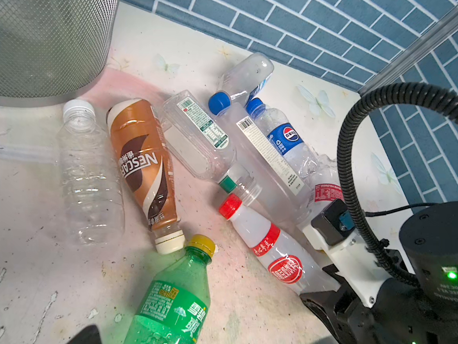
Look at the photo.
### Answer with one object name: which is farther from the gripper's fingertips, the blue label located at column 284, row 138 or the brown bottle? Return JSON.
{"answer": "blue label"}

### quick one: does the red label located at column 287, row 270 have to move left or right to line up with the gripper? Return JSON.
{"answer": "left"}

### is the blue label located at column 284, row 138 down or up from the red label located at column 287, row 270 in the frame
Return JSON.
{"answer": "up"}

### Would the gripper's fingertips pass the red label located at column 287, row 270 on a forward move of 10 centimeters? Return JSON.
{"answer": false}

